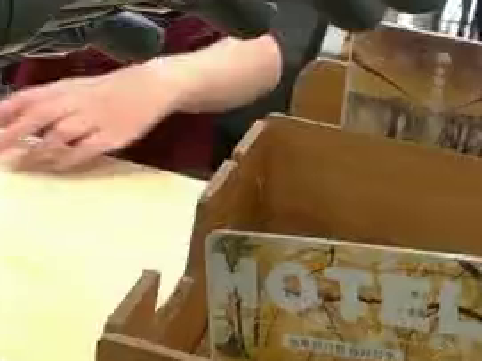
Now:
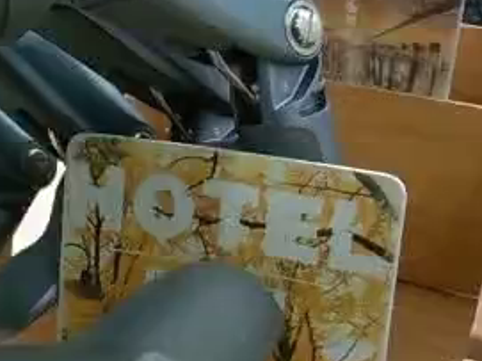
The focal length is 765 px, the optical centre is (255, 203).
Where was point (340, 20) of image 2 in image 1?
[427, 91]
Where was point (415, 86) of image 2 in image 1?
out of view
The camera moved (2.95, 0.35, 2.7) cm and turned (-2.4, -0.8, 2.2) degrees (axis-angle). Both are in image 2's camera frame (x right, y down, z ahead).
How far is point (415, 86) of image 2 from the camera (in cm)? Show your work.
In image 1: out of view, so can't triangulate
Depth by eye ≈ 20.5 cm
